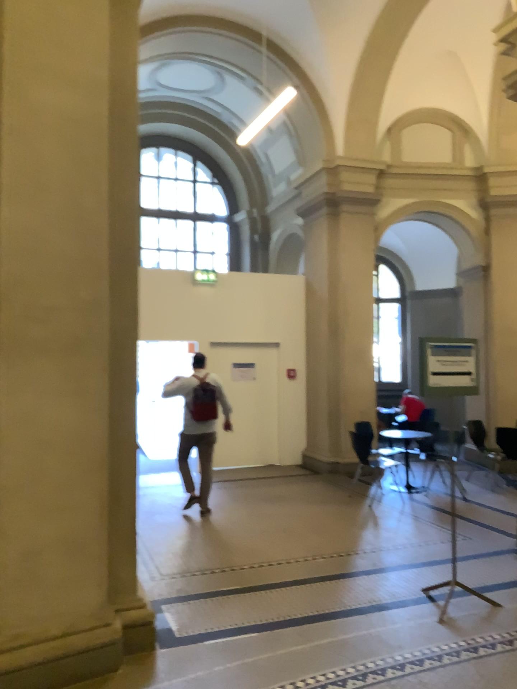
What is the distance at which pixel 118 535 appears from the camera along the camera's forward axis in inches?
132

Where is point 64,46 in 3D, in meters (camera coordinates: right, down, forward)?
(-1.06, -1.60, 3.17)

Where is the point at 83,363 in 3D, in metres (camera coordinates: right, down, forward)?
(-0.96, 0.15, 3.19)

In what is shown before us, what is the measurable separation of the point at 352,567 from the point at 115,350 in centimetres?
255

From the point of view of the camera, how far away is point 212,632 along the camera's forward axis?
3477 millimetres

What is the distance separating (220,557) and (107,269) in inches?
105

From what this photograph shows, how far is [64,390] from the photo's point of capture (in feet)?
10.2

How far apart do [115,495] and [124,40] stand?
2.72m

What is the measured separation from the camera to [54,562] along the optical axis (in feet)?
9.94

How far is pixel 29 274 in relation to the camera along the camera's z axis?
9.91ft

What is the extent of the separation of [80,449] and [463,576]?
116 inches

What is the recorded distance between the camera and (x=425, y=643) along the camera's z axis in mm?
3322

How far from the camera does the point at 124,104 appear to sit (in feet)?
11.4

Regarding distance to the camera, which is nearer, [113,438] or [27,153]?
[27,153]

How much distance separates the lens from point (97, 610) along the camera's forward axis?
315cm

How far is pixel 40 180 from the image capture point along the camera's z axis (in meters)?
3.07

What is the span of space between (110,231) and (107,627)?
222 centimetres

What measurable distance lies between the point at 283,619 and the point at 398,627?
71cm

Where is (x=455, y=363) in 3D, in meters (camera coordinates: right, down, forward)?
(1.40, 0.19, 4.10)
